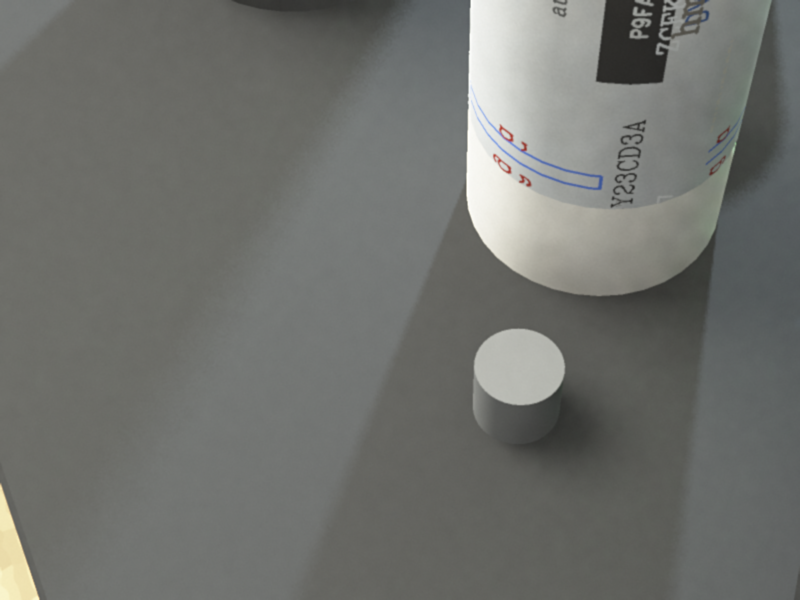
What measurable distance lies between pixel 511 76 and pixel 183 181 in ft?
0.419

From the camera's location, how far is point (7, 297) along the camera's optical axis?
436mm

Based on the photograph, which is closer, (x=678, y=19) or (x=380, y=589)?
(x=678, y=19)

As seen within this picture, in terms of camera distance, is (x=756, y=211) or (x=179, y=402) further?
(x=756, y=211)

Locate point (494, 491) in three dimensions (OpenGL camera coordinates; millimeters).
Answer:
(25, -51, -396)

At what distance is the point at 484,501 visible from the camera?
15.53 inches

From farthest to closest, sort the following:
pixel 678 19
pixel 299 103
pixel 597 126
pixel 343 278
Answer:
1. pixel 299 103
2. pixel 343 278
3. pixel 597 126
4. pixel 678 19

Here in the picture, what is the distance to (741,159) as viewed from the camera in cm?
46.0

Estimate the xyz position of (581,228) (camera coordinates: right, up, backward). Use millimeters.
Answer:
(49, 19, -407)

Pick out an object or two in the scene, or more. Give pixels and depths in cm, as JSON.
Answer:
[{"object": "cylinder", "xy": [517, 386], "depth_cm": 39.1}]

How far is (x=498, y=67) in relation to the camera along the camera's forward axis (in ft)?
1.244

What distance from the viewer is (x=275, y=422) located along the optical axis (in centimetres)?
41.0

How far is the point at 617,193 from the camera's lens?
0.393 meters

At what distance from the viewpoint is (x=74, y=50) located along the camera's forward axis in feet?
1.617

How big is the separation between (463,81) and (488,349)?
0.388 ft

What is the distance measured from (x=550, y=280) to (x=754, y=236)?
6.4 cm

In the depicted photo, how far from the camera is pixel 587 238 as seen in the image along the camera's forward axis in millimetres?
410

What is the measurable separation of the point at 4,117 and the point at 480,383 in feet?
0.615
